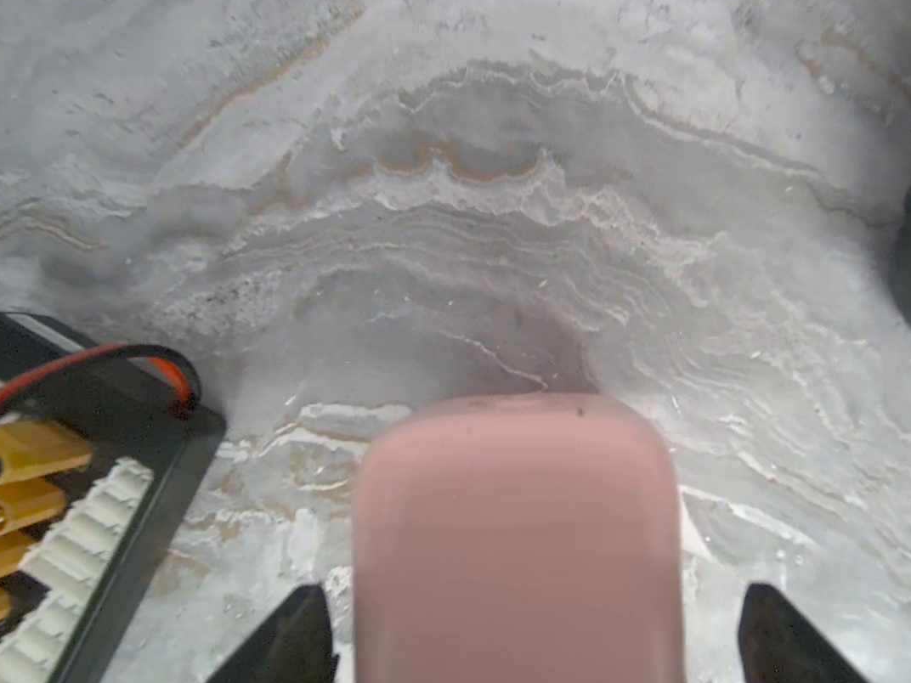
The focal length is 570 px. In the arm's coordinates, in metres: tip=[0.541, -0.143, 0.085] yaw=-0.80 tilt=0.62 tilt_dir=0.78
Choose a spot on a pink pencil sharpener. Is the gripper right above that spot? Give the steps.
Pink pencil sharpener: at (519, 611)
Where the gripper would land: (537, 620)
Gap right in the picture: about -0.002 m
Gap up in the picture: about 0.005 m
Picture right, in the arm's axes = (cos(yaw), sin(yaw)) = (cos(-0.80), sin(-0.80)) = (0.697, -0.717)
Picture up, in the arm's axes = (-sin(yaw), cos(yaw)) = (0.717, 0.697)
Move = gap right * picture right + gap up * picture up = -0.002 * (0.697, -0.717) + 0.005 * (0.717, 0.697) = (0.002, 0.005) m
Target = tip + move = (0.541, -0.143) + (0.002, 0.005) = (0.543, -0.138) m
Distance to move = sqrt(0.002^2 + 0.005^2) = 0.005 m
Lined up (within 0.02 m)? 0.005 < 0.02, so yes
